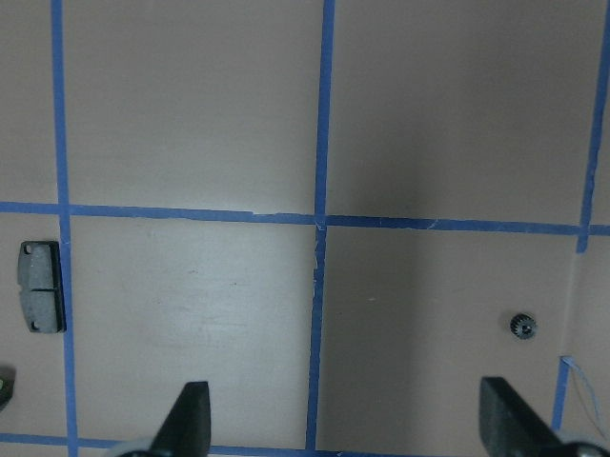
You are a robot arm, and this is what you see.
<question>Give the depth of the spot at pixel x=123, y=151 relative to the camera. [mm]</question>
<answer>406 mm</answer>
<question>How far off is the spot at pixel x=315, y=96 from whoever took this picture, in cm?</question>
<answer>39.5 cm</answer>
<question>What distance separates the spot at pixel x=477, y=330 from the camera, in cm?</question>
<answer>42.3 cm</answer>
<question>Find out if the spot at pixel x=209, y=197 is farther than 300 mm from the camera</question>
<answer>Yep</answer>
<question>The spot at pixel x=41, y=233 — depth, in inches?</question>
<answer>16.5 in</answer>
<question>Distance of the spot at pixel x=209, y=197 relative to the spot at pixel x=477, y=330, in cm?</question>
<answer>28.4 cm</answer>
